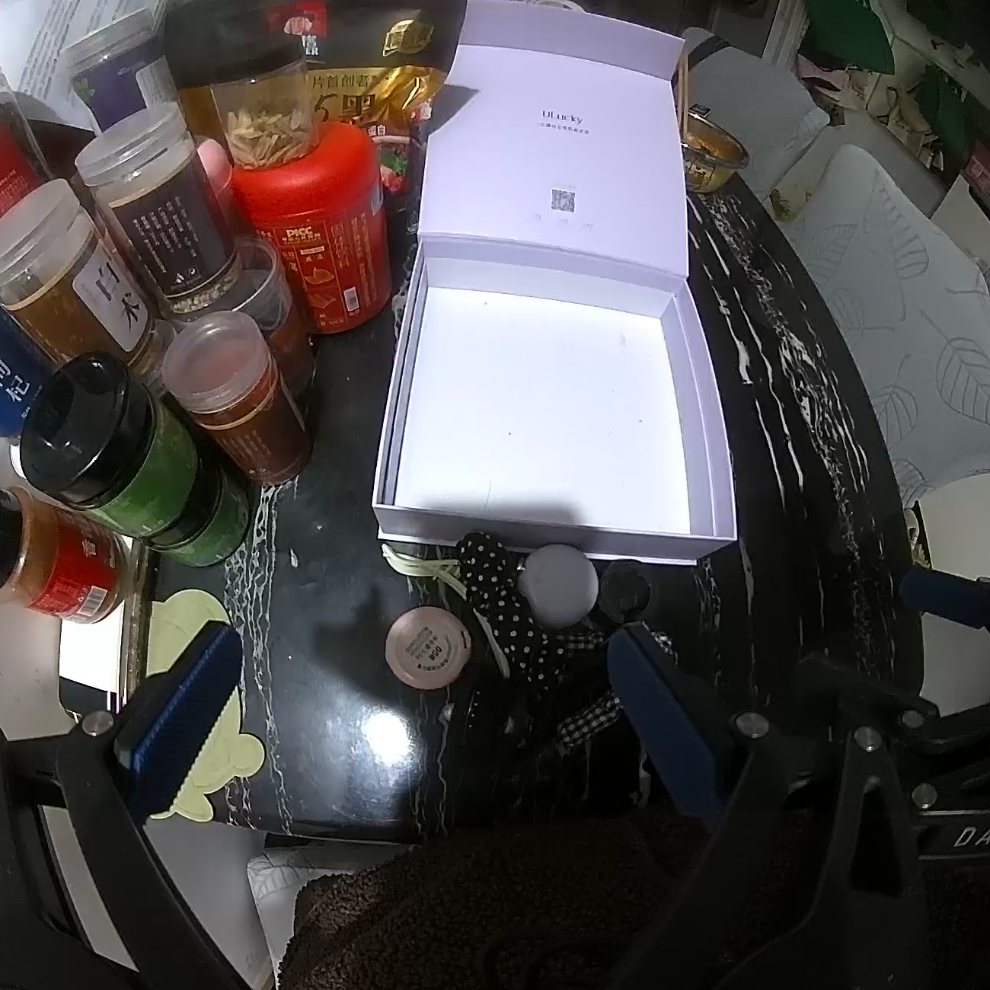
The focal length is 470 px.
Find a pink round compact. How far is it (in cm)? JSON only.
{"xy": [428, 648], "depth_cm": 27.5}
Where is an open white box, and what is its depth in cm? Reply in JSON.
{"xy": [541, 412], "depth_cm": 34.7}
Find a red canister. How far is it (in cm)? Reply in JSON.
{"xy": [327, 229], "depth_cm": 25.1}
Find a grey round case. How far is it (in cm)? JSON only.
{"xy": [560, 583], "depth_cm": 26.5}
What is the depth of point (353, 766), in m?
0.268
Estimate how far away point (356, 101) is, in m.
0.241
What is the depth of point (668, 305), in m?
0.344
